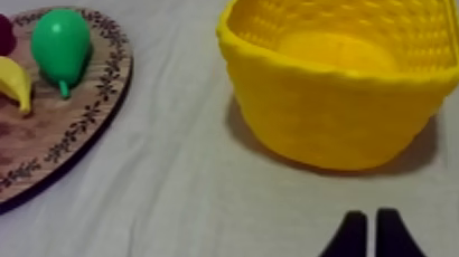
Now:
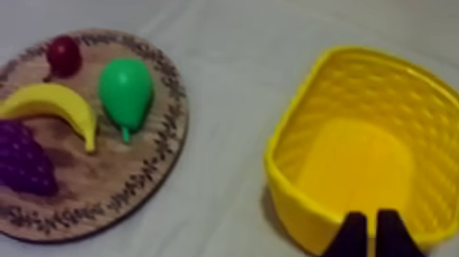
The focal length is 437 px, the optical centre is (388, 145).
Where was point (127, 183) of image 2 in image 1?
[66, 132]
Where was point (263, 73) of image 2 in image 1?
[210, 12]
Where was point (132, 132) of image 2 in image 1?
[71, 86]
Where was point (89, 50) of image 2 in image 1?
[22, 30]
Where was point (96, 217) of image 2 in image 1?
[32, 173]
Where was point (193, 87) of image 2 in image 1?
[135, 38]
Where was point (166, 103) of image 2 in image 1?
[107, 52]
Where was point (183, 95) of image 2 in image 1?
[124, 41]
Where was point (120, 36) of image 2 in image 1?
[53, 10]
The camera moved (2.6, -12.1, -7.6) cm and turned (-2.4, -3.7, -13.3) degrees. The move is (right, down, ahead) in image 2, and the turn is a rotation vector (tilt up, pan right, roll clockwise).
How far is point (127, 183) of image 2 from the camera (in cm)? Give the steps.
Same point in image 1: (66, 132)
Lens distortion: too large to triangulate
Depth ≈ 38.4 cm
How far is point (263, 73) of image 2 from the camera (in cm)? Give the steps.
Same point in image 1: (210, 12)
Lens distortion: too large to triangulate
Depth ≈ 53.8 cm
